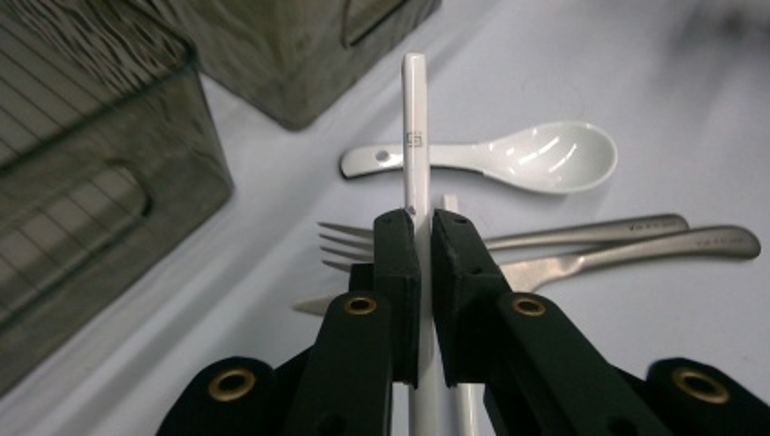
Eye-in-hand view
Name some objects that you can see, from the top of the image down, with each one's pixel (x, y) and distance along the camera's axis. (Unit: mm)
1. transparent gray plastic basket: [291, 59], 162 mm
2. transparent gray plastic basket: [111, 153], 113 mm
3. white ceramic spoon: [554, 157], 201 mm
4. silver metal knife: [727, 240], 193 mm
5. silver metal fork: [356, 242], 179 mm

